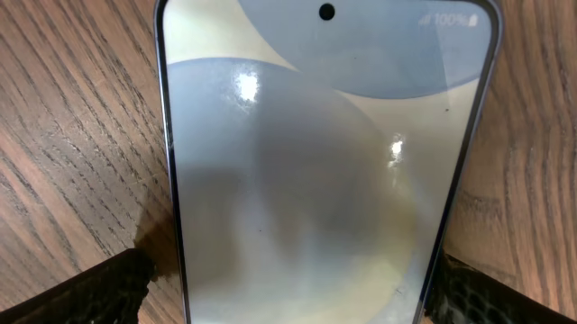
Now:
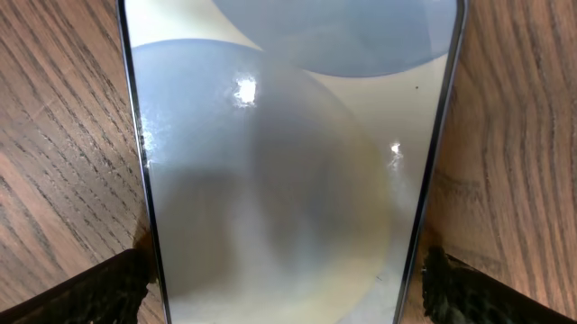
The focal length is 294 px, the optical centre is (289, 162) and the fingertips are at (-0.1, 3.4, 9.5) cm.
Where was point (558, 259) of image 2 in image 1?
[573, 275]
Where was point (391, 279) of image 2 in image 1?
[410, 292]
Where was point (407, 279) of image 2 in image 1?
[425, 293]
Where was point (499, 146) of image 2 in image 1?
[521, 165]
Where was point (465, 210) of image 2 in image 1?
[484, 225]
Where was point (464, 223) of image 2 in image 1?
[482, 238]
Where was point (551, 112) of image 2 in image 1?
[574, 134]
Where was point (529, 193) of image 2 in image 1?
[548, 211]
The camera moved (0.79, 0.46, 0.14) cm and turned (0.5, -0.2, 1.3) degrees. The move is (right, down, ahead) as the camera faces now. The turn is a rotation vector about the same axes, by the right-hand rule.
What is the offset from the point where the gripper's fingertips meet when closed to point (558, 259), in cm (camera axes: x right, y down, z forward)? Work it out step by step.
Same point in image 1: (573, 275)
Lens distortion: small
Corrected for the turn = (573, 275) rotated by (-0.5, 0.2, -1.3) degrees = (578, 272)
Parallax in x = 578 − 558 = 20 px
Pixels from centre = 578 − 289 = 289 px
Depth = (focal length × move right − pixels from centre × move ahead) ÷ parallax = (294 × 0.79 − 289 × 0.14) ÷ 20 = (232.26 − 40.46) ÷ 20 = 191.8 ÷ 20 = 9.6 cm
Right of the camera = (x − centre x) × depth ÷ focal length = (558 − 289) × 9.6 ÷ 294 = 8.8 cm
Down from the camera = (y − centre y) × depth ÷ focal length = (259 − 162) × 9.6 ÷ 294 = 3.2 cm
From the fingertips = (right, down, depth) − fingertips = (8.8, 3.2, 9.6) − (-0.1, 3.4, 9.5) = (8.9, -0.2, 0.1) cm
Between the fingers? no
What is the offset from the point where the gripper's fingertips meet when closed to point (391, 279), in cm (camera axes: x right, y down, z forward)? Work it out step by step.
Same point in image 1: (410, 292)
Lens distortion: small
Corrected for the turn = (410, 292) rotated by (-0.5, 0.2, -1.3) degrees = (415, 292)
Parallax in x = 415 − 391 = 24 px
Pixels from centre = 415 − 289 = 126 px
Depth = (focal length × move right − pixels from centre × move ahead) ÷ parallax = (294 × 0.79 − 126 × 0.14) ÷ 24 = (232.26 − 17.64) ÷ 24 = 214.62 ÷ 24 = 8.9 cm
Right of the camera = (x − centre x) × depth ÷ focal length = (391 − 289) × 8.9 ÷ 294 = 3.1 cm
Down from the camera = (y − centre y) × depth ÷ focal length = (279 − 162) × 8.9 ÷ 294 = 3.5 cm
From the fingertips = (right, down, depth) − fingertips = (3.1, 3.5, 8.9) − (-0.1, 3.4, 9.5) = (3.2, 0.1, -0.6) cm
Between the fingers? maybe
